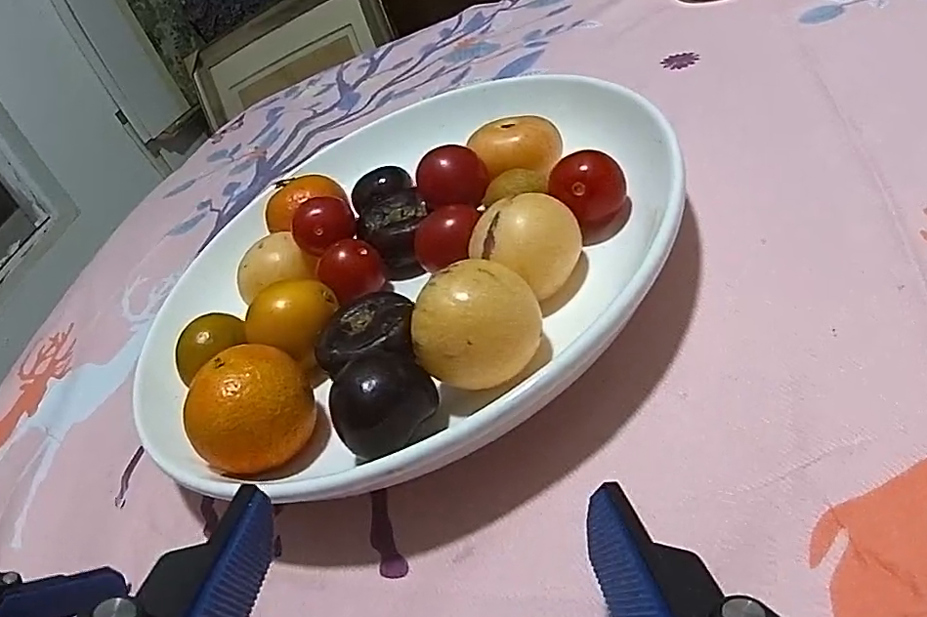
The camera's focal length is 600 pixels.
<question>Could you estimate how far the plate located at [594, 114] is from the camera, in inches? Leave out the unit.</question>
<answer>10.2</answer>
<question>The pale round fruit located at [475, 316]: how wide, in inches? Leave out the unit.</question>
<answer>1.5</answer>
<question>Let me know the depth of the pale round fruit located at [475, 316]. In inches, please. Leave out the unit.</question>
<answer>6.8</answer>
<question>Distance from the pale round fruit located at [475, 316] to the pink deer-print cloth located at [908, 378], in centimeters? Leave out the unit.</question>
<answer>12.8</answer>
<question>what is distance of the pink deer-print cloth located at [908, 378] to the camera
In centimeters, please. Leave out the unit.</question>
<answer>12.8</answer>
